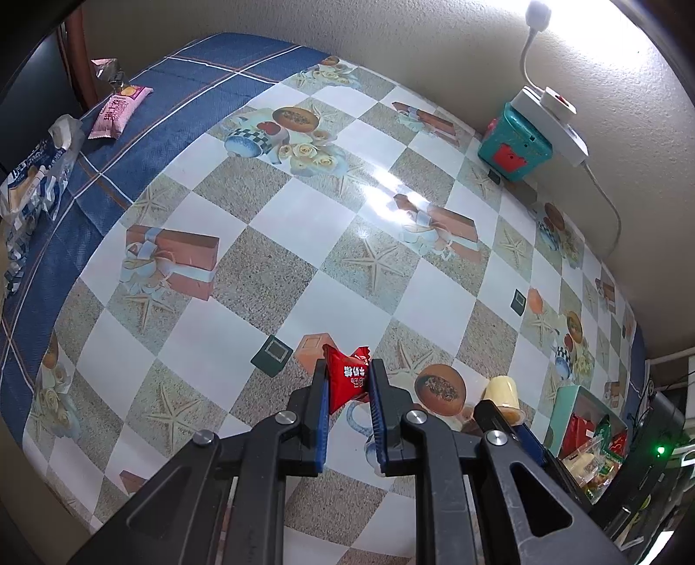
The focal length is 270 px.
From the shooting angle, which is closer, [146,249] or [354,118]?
[146,249]

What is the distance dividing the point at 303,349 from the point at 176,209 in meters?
0.16

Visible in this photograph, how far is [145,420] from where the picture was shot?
0.14m

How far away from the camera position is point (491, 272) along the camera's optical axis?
0.24 metres

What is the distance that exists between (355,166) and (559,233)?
12.89 inches

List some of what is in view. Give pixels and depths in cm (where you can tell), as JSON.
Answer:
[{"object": "crumpled blue-and-white bag", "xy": [37, 173]}, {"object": "pink snack packet", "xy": [119, 111]}, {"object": "small red candy packet", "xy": [347, 373], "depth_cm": 11.8}]

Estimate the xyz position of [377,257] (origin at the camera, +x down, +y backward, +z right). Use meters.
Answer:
(-0.033, -0.213, 0.025)

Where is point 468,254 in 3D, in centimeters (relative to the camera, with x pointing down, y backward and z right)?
(-4.3, -23.8, 11.8)

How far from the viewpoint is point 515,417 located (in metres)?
0.17

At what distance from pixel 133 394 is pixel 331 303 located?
168 mm

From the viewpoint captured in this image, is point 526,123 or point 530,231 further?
point 530,231

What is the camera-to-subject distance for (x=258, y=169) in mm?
209

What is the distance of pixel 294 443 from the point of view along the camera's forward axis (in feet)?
0.23

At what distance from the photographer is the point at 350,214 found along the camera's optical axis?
0.22 m

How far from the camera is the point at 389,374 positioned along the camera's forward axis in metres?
0.19

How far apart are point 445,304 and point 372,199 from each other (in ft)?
0.37

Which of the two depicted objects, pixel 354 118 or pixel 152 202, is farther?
pixel 354 118

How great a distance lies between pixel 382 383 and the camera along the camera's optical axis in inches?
3.84
